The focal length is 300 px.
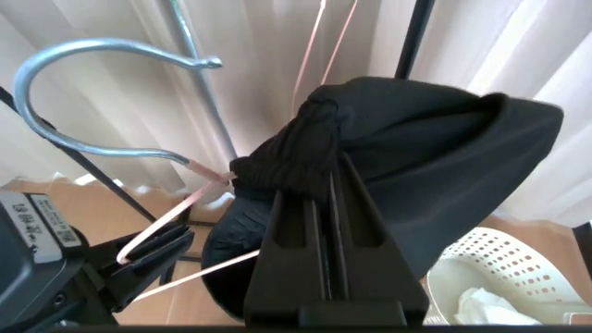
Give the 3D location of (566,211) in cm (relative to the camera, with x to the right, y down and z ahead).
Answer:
(110.1, 18.1, 120.8)

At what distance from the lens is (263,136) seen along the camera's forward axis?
38.53 inches

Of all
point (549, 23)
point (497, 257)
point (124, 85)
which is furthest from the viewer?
point (497, 257)

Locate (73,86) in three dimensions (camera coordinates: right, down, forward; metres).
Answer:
(-0.625, -0.227, 0.835)

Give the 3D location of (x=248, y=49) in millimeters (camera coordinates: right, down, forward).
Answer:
(-109, -273, 697)

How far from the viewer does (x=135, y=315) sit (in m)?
1.22

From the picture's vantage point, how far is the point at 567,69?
61.8 centimetres

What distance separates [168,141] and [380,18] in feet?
2.47

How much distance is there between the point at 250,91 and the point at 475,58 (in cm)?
53.2

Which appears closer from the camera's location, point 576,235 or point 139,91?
point 139,91

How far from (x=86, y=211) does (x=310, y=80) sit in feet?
4.50

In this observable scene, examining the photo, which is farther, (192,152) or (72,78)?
(192,152)

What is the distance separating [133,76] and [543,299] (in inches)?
55.33

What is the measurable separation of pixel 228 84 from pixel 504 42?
1.986ft

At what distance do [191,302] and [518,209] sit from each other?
4.673 feet

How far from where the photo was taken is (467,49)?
2.012 feet

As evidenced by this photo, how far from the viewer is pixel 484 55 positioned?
2.002ft

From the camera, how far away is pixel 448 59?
0.65 metres

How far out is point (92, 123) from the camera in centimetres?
100.0

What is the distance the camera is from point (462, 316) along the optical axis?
1.04 m

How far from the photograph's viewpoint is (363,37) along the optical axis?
0.61 metres

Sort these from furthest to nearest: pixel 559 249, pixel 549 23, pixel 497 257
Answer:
pixel 559 249 → pixel 497 257 → pixel 549 23

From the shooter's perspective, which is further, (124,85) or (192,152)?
(192,152)
